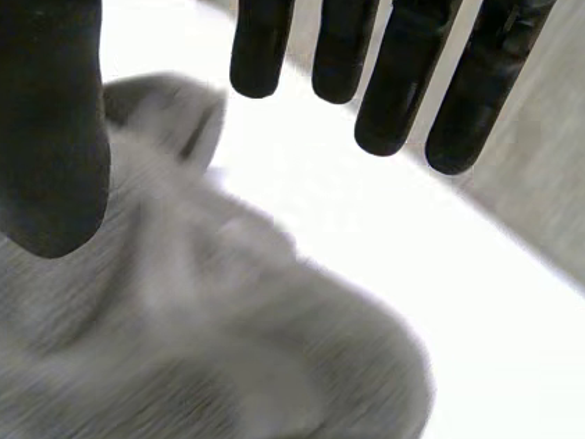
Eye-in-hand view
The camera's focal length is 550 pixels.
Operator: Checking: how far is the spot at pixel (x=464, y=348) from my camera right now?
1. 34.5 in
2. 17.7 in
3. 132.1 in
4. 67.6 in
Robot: 2
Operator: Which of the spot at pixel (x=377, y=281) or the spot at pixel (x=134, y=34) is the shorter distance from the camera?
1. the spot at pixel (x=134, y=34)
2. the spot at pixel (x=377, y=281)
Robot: 2
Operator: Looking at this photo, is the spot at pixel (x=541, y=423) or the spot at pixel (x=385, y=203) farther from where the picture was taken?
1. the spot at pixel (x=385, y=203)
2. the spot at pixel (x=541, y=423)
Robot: 1
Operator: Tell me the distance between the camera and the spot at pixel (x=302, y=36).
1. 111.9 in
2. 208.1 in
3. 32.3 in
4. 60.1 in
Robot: 3
